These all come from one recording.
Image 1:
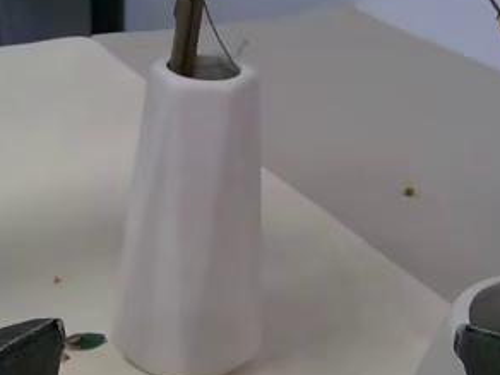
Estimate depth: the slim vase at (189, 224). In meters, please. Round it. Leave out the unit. 0.30
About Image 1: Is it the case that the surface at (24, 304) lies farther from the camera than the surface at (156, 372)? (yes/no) yes
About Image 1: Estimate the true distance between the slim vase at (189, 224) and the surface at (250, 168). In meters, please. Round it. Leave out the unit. 0.04
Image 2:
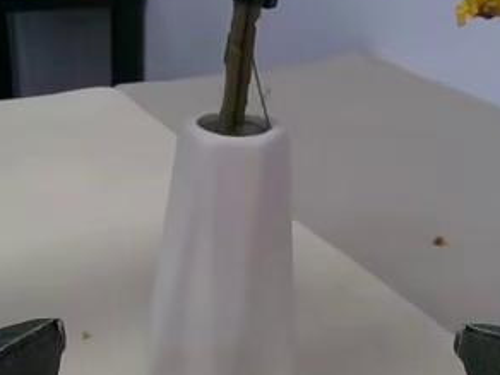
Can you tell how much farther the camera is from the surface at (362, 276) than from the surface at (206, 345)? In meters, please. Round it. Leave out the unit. 0.19
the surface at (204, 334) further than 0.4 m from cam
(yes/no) no
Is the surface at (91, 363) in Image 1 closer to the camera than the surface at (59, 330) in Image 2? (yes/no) no
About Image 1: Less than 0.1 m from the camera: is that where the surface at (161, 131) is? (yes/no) no
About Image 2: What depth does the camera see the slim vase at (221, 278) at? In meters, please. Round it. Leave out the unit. 0.29
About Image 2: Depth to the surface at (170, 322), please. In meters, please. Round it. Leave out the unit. 0.30
